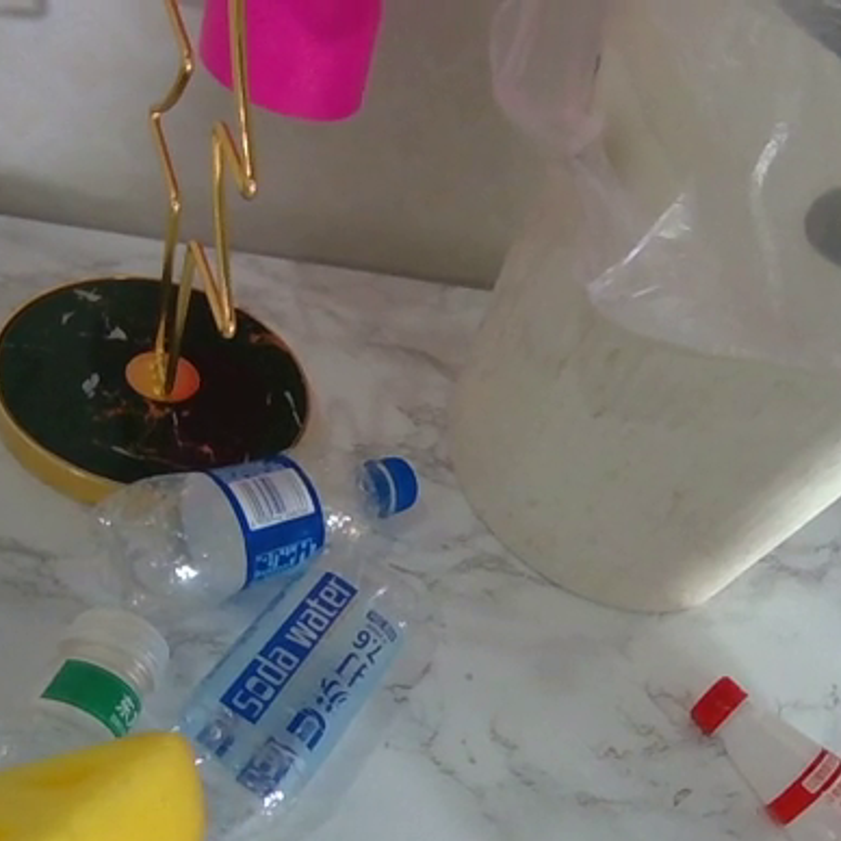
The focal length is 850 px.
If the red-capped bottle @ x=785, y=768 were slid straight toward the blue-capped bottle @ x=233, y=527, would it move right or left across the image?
Left
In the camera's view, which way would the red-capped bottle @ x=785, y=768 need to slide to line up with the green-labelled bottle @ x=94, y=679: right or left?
Left
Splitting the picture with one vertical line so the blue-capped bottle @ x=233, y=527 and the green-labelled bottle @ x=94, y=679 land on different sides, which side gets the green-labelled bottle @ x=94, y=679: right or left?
Left
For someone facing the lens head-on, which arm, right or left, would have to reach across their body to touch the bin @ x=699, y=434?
Right
